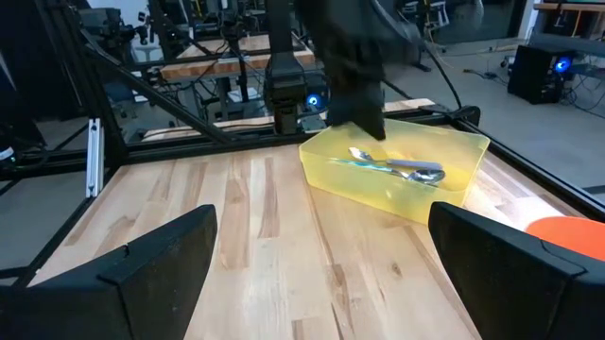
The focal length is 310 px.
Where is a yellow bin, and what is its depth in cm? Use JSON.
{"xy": [452, 147], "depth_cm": 51.2}
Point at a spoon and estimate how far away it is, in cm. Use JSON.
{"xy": [357, 154], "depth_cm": 57.0}
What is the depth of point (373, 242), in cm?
39.8
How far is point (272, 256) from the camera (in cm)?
39.2
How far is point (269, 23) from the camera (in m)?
0.55
